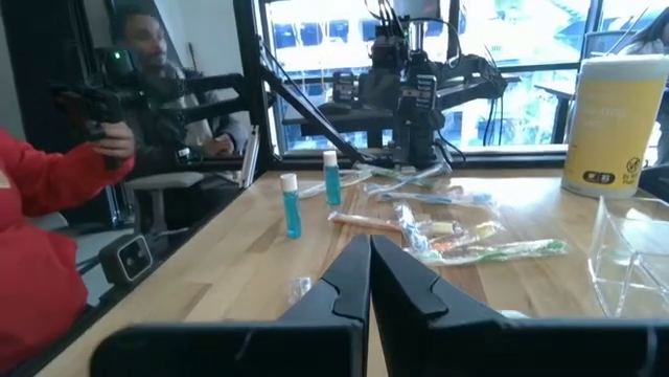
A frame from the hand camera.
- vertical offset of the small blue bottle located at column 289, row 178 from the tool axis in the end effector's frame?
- 3.9 inches down
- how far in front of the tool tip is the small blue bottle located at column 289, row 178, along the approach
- Around 13.8 inches
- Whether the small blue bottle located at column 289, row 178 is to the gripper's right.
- No
